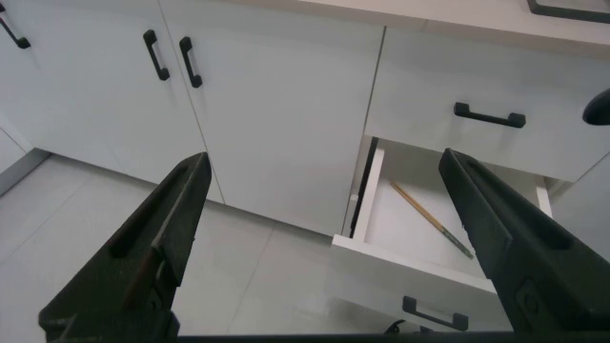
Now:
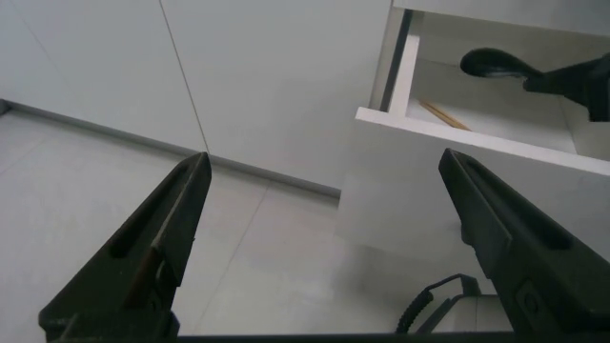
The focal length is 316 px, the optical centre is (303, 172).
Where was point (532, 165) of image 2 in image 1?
[435, 278]
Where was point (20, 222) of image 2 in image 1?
[72, 260]
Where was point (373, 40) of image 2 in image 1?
[352, 150]
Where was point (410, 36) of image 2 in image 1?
[377, 150]
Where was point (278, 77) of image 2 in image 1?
[283, 163]
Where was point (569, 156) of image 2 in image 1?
[456, 273]
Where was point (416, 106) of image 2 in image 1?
[387, 186]
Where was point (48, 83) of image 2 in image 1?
[93, 147]
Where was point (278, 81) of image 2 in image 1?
[283, 165]
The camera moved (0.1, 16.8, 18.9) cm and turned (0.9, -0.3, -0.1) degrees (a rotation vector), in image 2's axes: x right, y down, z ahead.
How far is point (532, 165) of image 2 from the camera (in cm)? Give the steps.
In image 1: (435, 278)
Lens distortion: small
Corrected for the turn = (435, 278) rotated by (-0.9, 0.3, 0.1) degrees = (437, 284)
Shift in y = 284 - 165 = 119 px
Pixels from centre = 284 - 172 = 112 px
Depth = (focal length * move down - pixels from centre * move ahead) / shift = (316 * 16.8 - 112 * 18.9) / 119 = (5308.8 - 2116.8) / 119 = 3192 / 119 = 26.8 cm
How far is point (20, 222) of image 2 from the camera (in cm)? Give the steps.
In image 1: (72, 260)
Lens distortion: small
Corrected for the turn = (72, 260) rotated by (-0.9, 0.3, 0.1) degrees = (73, 265)
Shift in x = 73 - 20 = 53 px
Pixels from centre = 73 - 303 = -230 px
Depth = (focal length * move right - pixels from centre * move ahead) / shift = (316 * 0.1 - (-230) * 18.9) / 53 = (31.6 - (-4347)) / 53 = 4378.6 / 53 = 82.6 cm
